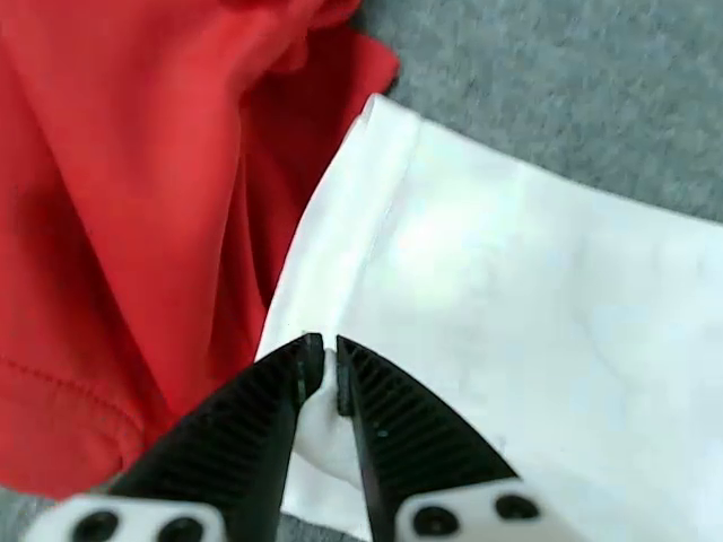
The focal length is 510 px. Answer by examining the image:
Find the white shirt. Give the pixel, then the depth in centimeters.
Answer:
[508,294], 18.9 centimeters

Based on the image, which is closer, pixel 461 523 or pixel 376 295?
pixel 461 523

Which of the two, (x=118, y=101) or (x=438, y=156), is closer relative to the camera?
(x=118, y=101)

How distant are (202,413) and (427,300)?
9.7 centimetres

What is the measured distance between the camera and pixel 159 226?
154 mm

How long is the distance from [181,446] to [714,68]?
0.827 feet

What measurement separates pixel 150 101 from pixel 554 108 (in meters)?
0.15

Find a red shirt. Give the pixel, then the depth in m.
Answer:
[125,192], 0.154 m

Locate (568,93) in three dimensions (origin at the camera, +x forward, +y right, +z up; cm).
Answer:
(20.9, 8.9, 6.9)

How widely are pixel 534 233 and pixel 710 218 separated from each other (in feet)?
0.25

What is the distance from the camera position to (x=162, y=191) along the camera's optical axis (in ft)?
0.51

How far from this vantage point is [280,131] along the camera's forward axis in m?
0.19

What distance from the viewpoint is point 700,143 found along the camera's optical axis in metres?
0.21

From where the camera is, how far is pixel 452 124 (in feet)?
0.66

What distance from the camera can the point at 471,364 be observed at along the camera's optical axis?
0.575 feet

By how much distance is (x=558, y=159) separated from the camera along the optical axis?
0.20m

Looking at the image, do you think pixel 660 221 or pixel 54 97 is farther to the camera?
pixel 660 221

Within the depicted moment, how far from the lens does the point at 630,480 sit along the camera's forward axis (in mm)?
183

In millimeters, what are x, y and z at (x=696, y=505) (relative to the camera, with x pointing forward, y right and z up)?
(184, 125, -87)
